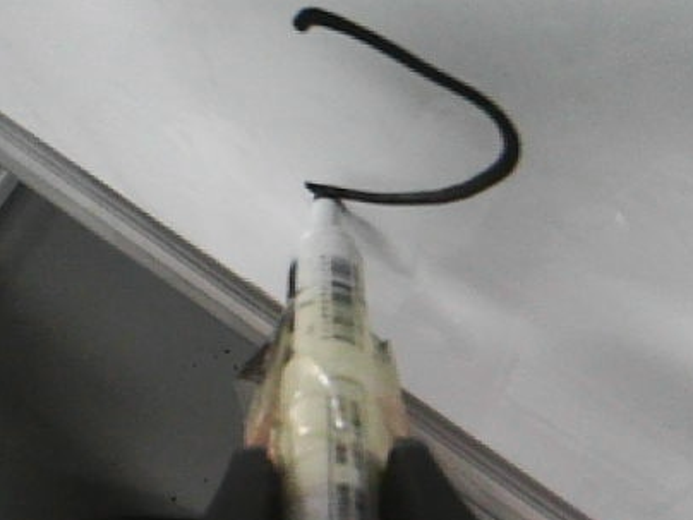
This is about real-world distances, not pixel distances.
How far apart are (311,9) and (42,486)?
110.3 centimetres

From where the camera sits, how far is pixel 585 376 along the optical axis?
6.43 inches

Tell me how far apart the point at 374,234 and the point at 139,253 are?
0.292 ft

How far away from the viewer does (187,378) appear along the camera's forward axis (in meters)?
1.107

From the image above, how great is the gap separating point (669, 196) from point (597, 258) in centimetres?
1.9

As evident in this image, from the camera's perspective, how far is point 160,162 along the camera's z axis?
0.678 ft

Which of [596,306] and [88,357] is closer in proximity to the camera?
[596,306]

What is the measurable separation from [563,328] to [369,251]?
44 mm

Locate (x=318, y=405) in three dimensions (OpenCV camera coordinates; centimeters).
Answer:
(-0.4, 1.9, 11.0)

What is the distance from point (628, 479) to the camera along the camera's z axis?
0.576 ft

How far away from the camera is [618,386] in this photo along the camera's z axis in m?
0.160

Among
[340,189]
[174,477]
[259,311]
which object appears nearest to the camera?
[340,189]

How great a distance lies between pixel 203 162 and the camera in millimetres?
196

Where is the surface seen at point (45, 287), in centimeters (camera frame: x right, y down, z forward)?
(-41.9, 3.8, 116.7)

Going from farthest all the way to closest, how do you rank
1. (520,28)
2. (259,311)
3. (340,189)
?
1. (259,311)
2. (340,189)
3. (520,28)

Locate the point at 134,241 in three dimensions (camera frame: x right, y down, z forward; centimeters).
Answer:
(-5.9, -0.5, 23.5)

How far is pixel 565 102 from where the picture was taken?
0.420ft

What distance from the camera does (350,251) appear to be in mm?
144

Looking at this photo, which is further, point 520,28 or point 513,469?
point 513,469

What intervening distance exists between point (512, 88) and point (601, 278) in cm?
3.7

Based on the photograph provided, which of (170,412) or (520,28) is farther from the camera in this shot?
(170,412)

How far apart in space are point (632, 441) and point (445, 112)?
0.252ft

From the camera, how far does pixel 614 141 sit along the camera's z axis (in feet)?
0.417
